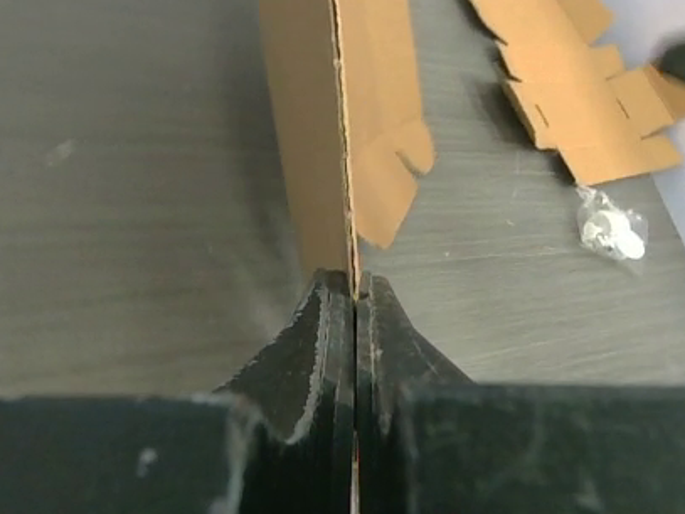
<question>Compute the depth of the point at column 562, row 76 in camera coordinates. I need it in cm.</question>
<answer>78 cm.</answer>
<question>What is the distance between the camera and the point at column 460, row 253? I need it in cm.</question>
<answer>57 cm.</answer>
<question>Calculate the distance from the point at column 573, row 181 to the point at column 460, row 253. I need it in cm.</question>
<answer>21 cm.</answer>
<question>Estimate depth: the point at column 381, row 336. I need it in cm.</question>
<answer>11 cm.</answer>
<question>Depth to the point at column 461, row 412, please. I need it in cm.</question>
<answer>3 cm.</answer>
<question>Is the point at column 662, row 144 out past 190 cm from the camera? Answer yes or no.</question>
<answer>No.</answer>
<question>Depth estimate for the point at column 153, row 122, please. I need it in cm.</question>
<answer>48 cm.</answer>
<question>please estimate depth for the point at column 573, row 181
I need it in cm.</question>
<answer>70 cm.</answer>
